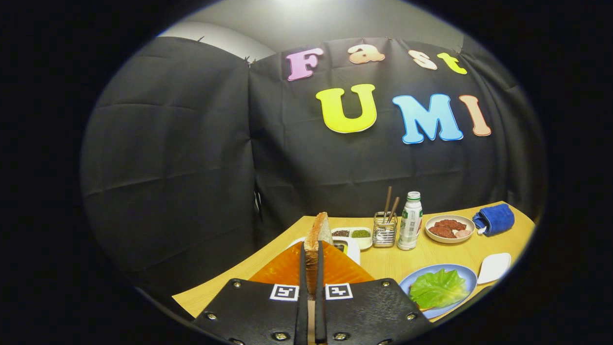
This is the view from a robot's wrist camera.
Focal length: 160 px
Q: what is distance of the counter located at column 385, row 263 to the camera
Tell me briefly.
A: Looks like 13.0 inches.
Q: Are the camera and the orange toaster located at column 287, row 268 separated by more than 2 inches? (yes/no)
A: Yes.
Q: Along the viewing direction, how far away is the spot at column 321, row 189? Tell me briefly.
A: About 32.2 inches from the camera.
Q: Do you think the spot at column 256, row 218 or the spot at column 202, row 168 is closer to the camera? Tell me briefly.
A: Pretty sure it's the spot at column 202, row 168.
